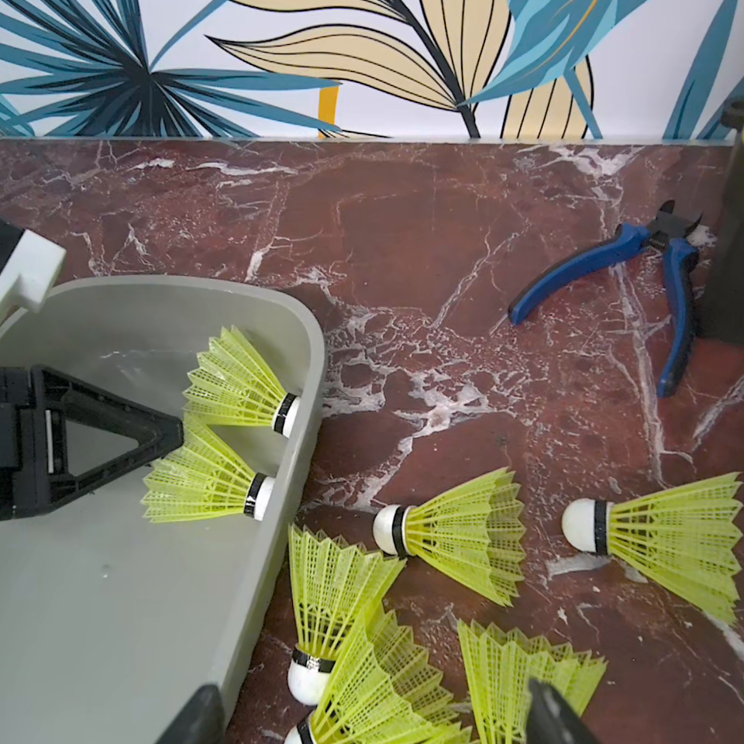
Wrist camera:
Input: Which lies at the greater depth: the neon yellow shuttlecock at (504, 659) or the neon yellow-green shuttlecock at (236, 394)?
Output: The neon yellow-green shuttlecock
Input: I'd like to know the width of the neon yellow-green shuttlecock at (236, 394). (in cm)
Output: Around 5.7 cm
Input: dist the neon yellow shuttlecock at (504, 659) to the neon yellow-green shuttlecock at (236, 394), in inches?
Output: Around 8.2 in
